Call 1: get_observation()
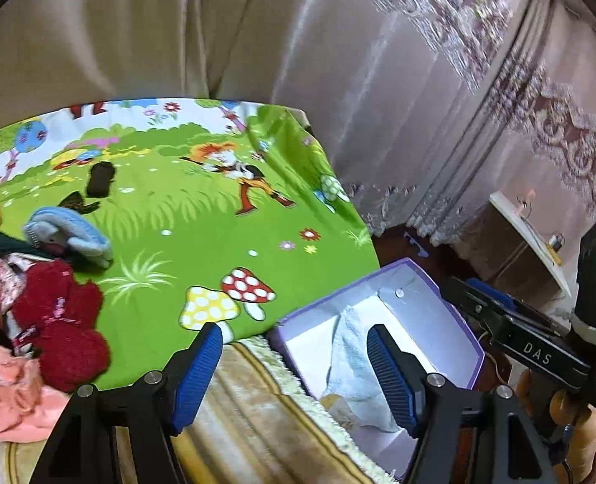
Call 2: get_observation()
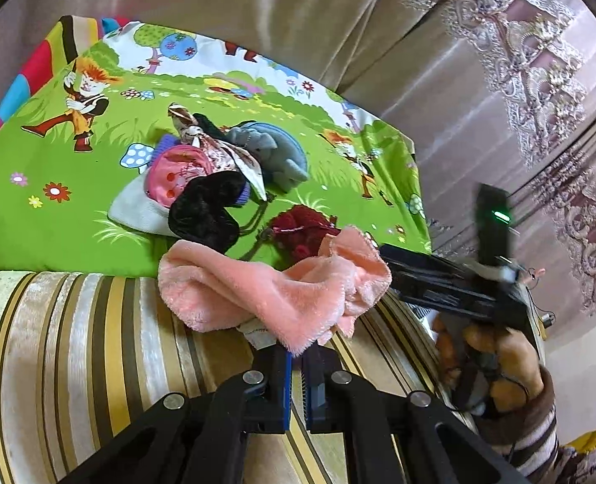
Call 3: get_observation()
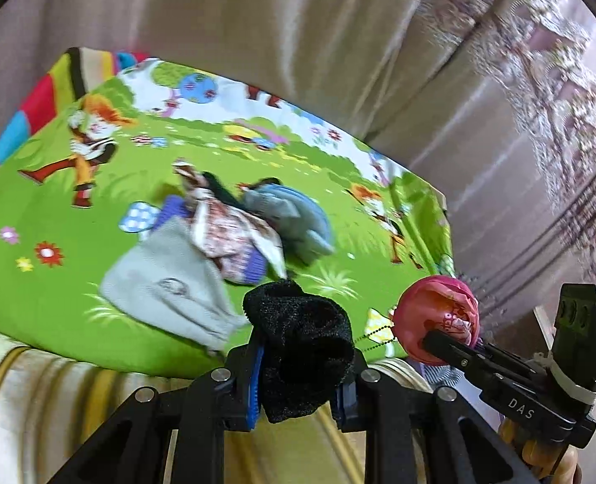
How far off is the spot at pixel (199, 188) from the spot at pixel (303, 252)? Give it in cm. Looks like 14.8 centimetres.
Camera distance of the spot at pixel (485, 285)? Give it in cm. About 148.7 centimetres.
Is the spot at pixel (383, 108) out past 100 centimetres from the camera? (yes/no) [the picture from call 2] no
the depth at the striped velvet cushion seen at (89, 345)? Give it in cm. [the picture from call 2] About 9.8 centimetres from the camera.
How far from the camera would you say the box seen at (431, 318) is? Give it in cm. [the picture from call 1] The camera is 42.5 centimetres from the box seen at (431, 318).
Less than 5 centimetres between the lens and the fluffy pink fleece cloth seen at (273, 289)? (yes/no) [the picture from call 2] no
